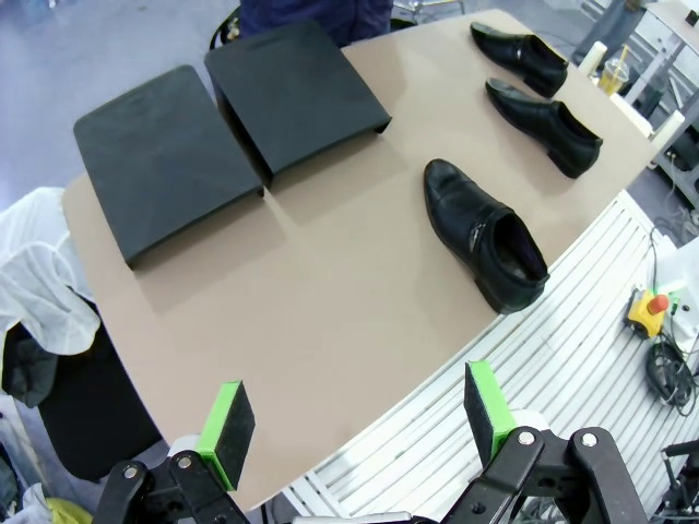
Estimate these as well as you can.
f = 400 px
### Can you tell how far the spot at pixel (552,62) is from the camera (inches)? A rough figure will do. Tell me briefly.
About 28 in.

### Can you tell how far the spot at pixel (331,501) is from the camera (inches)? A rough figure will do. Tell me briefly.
About 22 in.

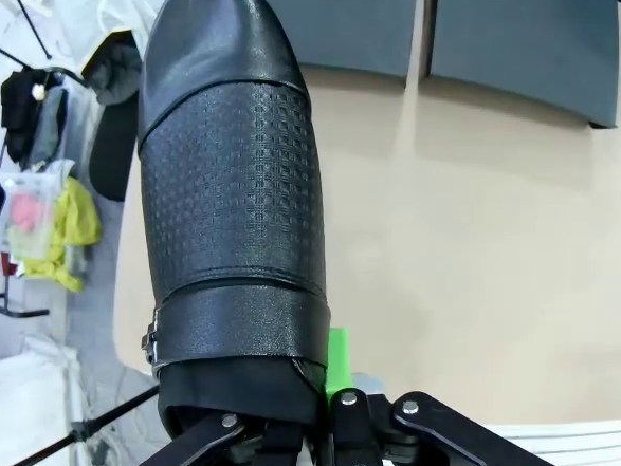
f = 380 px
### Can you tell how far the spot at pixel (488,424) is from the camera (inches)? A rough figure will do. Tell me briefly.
About 14 in.

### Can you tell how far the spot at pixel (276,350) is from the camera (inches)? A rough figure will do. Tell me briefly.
About 4 in.

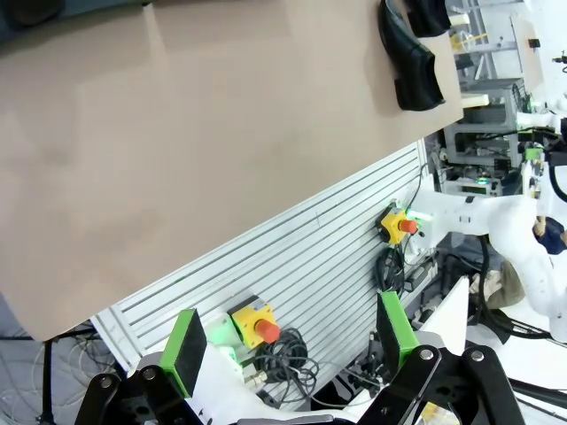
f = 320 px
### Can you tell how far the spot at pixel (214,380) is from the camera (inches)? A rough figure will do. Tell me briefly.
About 19 in.

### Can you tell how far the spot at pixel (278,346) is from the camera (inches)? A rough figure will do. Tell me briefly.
About 28 in.

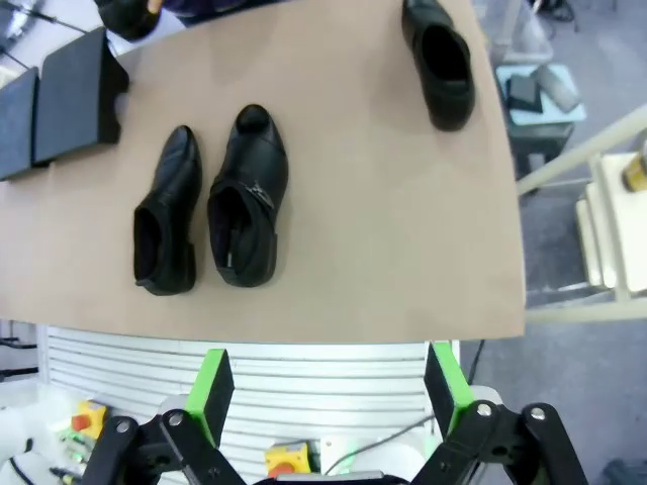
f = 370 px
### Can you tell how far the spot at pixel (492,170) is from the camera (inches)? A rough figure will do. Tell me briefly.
About 19 in.

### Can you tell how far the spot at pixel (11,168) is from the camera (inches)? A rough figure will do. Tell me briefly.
About 24 in.

